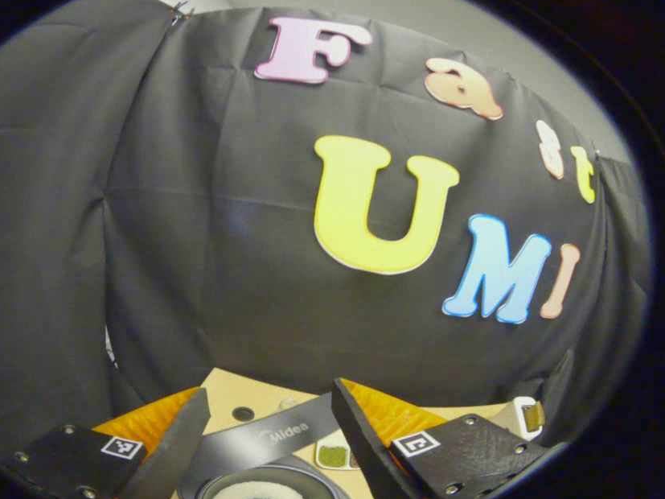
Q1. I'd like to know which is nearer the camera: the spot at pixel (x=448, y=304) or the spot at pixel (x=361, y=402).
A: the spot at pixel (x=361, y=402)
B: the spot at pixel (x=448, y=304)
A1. A

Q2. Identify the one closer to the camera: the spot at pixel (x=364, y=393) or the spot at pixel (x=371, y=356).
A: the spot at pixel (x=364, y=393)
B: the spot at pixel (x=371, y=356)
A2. A

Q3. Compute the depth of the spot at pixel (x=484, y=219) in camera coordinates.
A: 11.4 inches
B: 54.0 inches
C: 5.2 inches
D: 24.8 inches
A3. D

